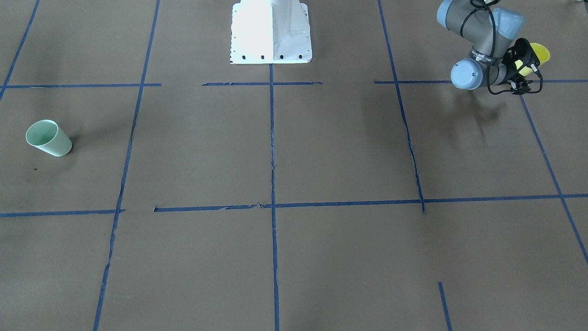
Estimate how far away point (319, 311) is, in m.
0.733
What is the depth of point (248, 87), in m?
0.983
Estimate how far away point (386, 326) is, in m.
0.728
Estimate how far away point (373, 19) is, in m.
1.129
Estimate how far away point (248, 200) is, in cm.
83.7
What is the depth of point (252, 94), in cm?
97.4
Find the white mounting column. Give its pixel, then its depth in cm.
(263, 31), 100.4 cm
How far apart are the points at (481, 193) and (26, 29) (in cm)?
149.0
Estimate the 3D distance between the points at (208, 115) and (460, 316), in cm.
83.9
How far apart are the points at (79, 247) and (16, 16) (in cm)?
86.0
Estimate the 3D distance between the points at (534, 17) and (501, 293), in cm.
103.7
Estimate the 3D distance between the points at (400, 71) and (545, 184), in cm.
53.1
